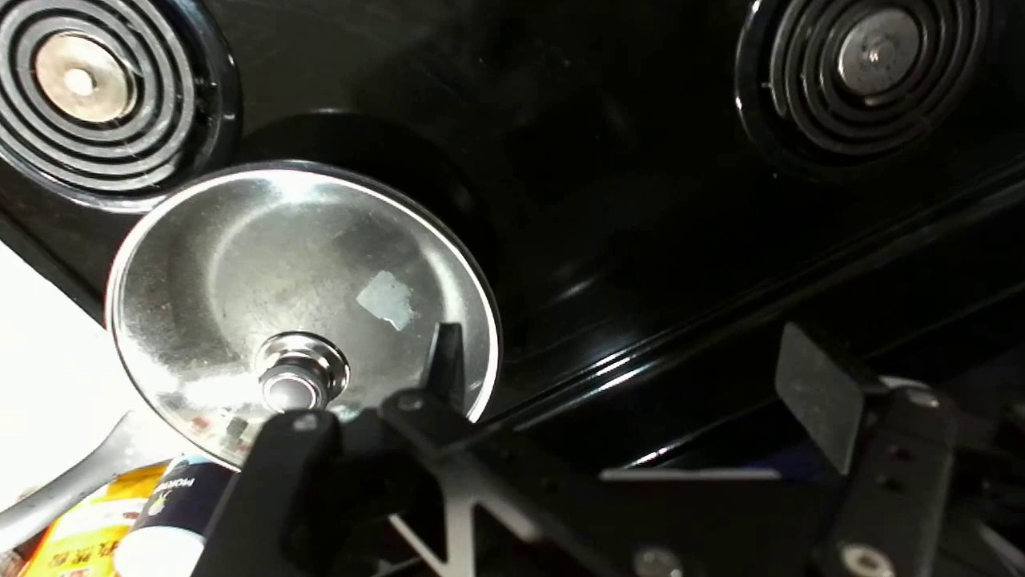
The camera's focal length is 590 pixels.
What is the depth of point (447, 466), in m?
0.09
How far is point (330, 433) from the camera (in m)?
0.10
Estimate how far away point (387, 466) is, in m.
0.11
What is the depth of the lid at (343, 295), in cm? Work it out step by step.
Actual span ≈ 25.6 cm
Endpoints: (115, 341), (478, 269)
Span in pixels = √((478 - 115)² + (341 - 269)²) = 370 px
Depth = focal length × actual span / span in pixels = 590 × 25.6 / 370 = 40.8 cm
